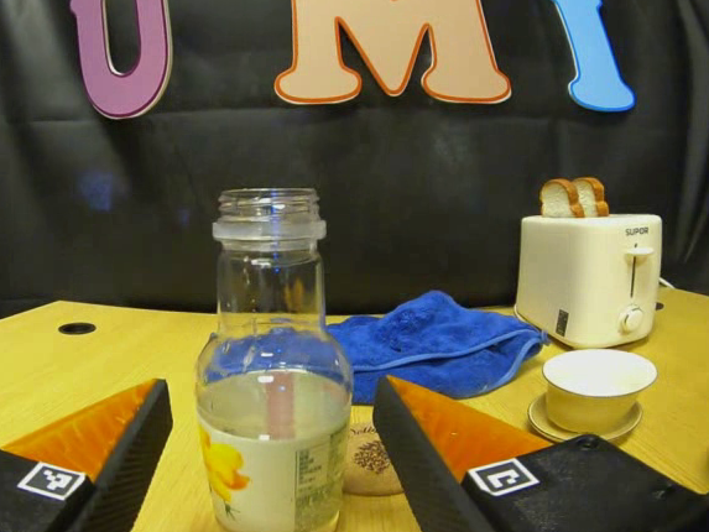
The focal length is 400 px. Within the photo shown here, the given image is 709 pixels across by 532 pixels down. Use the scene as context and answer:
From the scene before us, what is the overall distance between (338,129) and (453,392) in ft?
1.247

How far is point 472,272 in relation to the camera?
557mm

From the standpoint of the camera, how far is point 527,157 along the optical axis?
1.748 feet

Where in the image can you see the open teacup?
(597, 377)

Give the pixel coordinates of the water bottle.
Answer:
[274,402]

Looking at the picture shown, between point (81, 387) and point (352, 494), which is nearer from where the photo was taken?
point (352, 494)

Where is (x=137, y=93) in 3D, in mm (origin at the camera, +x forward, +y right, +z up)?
(444, -299, 274)

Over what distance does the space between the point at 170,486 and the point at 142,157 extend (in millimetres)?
474

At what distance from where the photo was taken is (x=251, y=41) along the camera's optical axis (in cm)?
43.9

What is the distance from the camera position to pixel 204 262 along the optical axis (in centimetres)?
52.9

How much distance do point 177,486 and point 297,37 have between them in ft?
1.869

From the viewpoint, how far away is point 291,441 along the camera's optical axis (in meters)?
0.124

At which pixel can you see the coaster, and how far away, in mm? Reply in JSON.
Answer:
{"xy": [374, 462], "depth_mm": 243}

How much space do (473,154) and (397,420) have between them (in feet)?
1.555

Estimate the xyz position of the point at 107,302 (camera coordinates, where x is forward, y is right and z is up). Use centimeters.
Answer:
(54.9, -39.3, -8.1)

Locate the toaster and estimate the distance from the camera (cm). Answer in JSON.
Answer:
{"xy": [590, 276], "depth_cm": 35.9}

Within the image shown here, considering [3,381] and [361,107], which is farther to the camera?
[361,107]

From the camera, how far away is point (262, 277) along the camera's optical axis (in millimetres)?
123

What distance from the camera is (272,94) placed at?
46.5 cm

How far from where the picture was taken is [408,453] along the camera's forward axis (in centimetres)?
11.6

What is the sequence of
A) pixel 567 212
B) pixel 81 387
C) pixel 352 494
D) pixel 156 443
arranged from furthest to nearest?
1. pixel 567 212
2. pixel 81 387
3. pixel 352 494
4. pixel 156 443
